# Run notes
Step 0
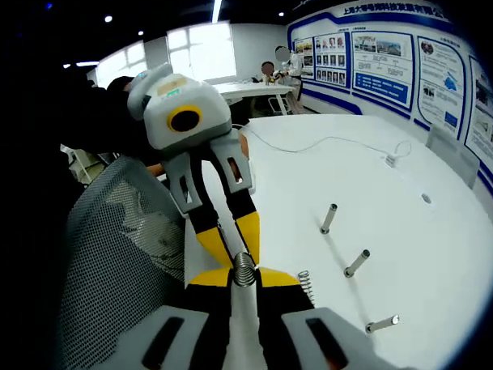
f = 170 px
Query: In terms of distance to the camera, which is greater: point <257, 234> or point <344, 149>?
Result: point <344, 149>
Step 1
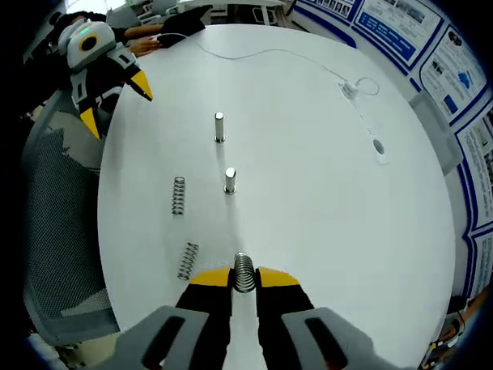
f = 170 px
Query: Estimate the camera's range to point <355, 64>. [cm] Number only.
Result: 48.5
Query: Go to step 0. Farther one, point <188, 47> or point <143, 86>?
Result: point <188, 47>
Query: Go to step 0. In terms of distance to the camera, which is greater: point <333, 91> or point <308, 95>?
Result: point <308, 95>
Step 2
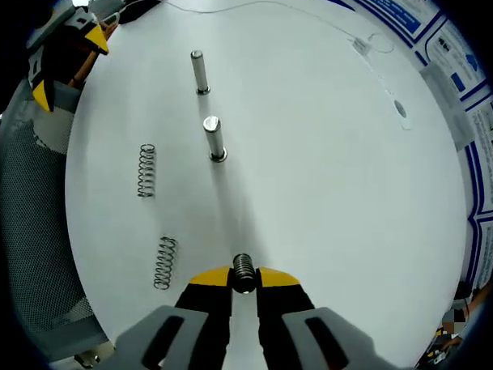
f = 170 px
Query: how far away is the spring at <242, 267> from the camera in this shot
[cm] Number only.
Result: 11.6
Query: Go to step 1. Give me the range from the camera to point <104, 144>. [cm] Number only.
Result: 24.4
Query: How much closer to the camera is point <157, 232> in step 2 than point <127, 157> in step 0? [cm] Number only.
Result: 9.4
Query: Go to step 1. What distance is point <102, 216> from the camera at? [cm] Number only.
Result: 20.1
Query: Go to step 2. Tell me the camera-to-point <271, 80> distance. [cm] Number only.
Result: 18.4
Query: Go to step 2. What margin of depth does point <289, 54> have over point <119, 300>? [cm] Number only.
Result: 8.0
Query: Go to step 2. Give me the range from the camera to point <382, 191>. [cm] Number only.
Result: 17.1
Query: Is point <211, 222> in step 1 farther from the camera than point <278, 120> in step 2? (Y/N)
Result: Y
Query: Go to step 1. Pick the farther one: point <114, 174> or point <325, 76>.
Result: point <325, 76>
